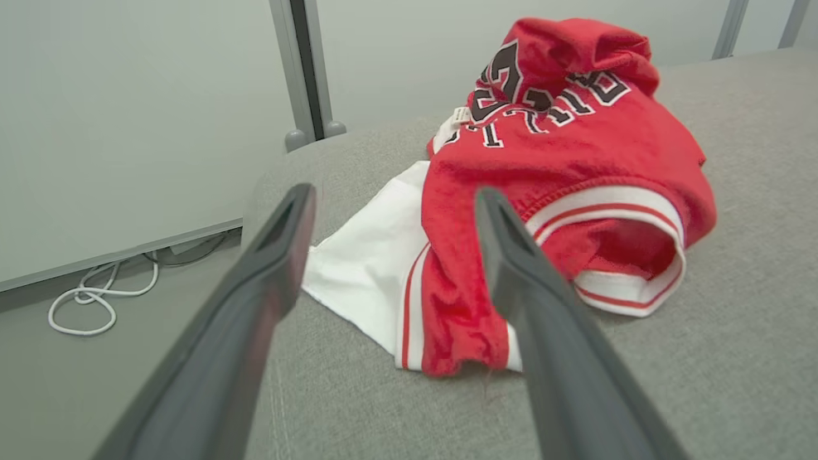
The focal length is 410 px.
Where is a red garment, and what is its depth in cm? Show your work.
Location: (569, 139)
Endpoints: (425, 183), (710, 229)
Apparent span = √((710 - 425)² + (229 - 183)²) = 289 px
Physical span ≈ 15.5 cm
Distance from the camera = focal length · physical span / apparent span = 410 · 15.5 / 289 = 22.0 cm
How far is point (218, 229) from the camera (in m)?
0.801
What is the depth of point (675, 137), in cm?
23.3
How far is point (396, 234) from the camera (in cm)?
27.5
